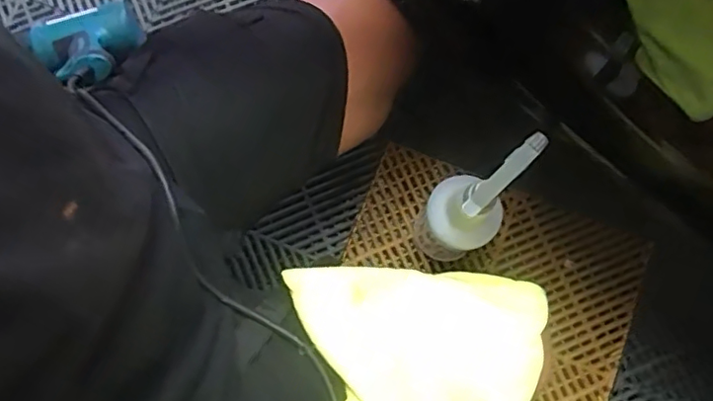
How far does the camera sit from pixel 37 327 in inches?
10.03

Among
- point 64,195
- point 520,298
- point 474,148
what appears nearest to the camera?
point 64,195

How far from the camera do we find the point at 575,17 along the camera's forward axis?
1.714 ft

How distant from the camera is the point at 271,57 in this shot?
1.794ft

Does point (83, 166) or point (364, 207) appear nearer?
point (83, 166)

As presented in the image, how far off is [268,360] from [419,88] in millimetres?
402

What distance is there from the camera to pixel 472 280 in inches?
23.65

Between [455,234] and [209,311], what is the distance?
11.26 inches

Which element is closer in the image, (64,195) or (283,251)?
(64,195)

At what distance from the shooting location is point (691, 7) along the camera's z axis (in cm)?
45.4

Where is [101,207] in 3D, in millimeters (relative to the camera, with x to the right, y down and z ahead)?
(-148, 4, 338)

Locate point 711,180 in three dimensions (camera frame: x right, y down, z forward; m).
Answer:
(0.297, -0.017, 0.486)

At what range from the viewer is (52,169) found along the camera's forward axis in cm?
30.6

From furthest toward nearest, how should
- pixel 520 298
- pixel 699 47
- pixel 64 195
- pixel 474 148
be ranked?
pixel 474 148 → pixel 520 298 → pixel 699 47 → pixel 64 195

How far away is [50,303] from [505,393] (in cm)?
37.1

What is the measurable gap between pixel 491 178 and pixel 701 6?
0.210 m

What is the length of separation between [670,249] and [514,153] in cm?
42.9

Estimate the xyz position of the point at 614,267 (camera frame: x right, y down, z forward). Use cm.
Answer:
(35.7, 9.2, 80.5)

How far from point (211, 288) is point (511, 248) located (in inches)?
18.38

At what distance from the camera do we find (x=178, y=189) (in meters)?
0.479

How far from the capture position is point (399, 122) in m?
0.807

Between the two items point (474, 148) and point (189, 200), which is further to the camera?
point (474, 148)

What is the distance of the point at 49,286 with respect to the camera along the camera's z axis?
26.4 cm
